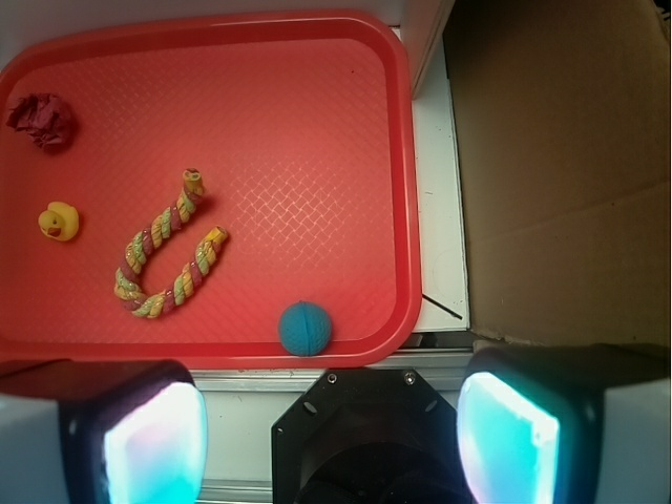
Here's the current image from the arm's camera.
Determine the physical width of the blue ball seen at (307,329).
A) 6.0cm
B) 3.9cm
B) 3.9cm
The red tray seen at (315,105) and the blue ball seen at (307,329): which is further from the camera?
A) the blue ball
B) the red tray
B) the red tray
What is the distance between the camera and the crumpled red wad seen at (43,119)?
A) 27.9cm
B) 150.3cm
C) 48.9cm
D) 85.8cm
A) 27.9cm
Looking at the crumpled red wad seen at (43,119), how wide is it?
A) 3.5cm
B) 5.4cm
B) 5.4cm
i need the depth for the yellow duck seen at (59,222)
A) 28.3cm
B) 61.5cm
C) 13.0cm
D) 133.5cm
A) 28.3cm
